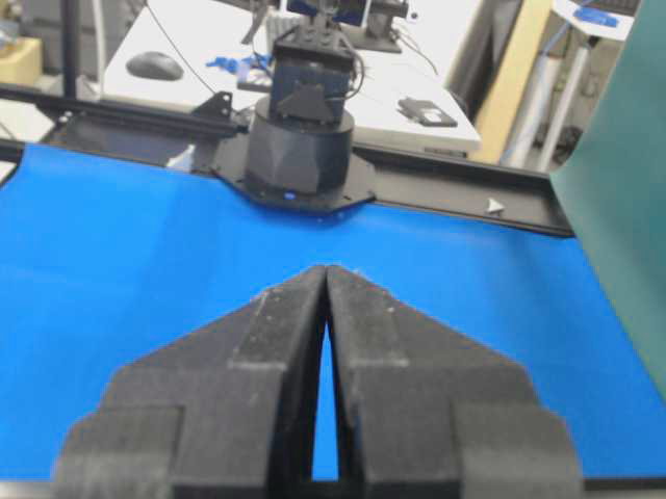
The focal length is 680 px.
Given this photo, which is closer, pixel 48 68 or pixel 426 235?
pixel 426 235

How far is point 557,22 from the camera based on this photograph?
3016 mm

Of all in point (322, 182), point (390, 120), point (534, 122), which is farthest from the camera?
point (534, 122)

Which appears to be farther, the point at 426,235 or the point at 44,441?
the point at 426,235

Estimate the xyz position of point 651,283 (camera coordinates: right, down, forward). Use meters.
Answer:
(0.331, 0.025, 0.691)

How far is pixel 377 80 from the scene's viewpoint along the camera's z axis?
4.729ft

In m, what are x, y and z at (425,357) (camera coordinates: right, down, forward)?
(0.014, 0.014, 0.096)

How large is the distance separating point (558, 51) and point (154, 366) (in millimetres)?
3280

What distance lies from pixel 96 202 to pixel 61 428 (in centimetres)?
31.1

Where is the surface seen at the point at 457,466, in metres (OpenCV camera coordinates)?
(0.015, 0.024, 0.078)

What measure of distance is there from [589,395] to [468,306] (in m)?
0.14

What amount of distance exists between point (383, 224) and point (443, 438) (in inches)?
28.58

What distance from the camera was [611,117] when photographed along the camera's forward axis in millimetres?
871

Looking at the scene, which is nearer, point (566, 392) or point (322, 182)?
point (566, 392)

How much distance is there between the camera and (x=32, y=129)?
88.0 cm

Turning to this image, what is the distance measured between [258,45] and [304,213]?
753 mm

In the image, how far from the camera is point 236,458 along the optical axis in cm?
7.9

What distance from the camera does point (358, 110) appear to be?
1.26 m

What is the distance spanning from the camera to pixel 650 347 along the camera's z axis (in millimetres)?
662

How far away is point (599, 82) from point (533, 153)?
1.814ft

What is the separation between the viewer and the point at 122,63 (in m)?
1.21

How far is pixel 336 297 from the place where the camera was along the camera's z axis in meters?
0.13

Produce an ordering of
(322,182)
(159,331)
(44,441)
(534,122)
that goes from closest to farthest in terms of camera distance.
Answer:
(44,441) < (159,331) < (322,182) < (534,122)
